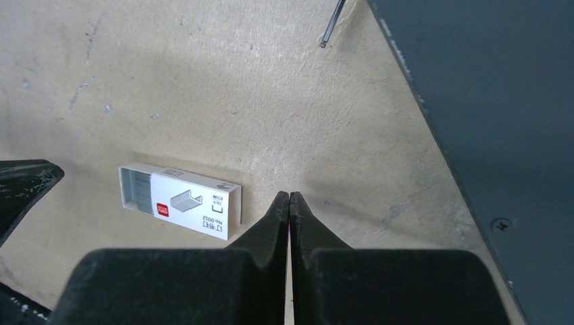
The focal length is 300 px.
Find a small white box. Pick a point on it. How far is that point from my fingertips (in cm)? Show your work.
Where the fingertips would meet: at (289, 197), depth: about 15.0 cm
Small white box: at (192, 200), depth: about 17.0 cm
Ahead = object depth - fingertip depth = 17.0 - 15.0 = 2.0 cm
Right of the fingertips: about -5.6 cm
Down from the fingertips: about 0.4 cm
Distance = sqrt(ahead^2 + right^2 + down^2) = sqrt(2.0^2 + (-5.6)^2 + 0.4^2) = 6.0 cm
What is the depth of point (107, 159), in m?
0.203
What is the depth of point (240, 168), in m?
0.173
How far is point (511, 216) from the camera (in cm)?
9.7
